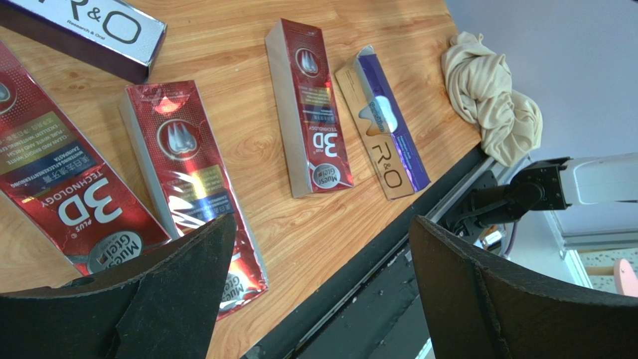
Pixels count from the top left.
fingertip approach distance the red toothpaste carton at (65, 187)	0.05 m
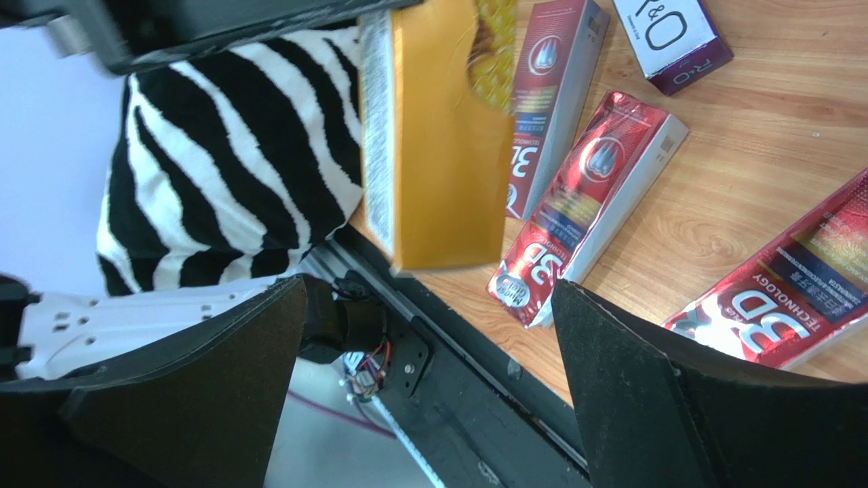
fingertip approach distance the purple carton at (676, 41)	0.22 m
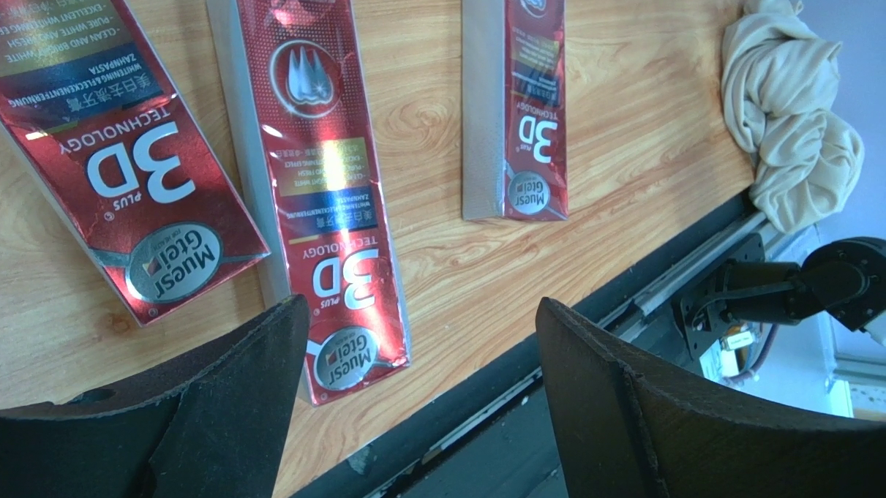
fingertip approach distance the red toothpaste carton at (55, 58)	0.07 m
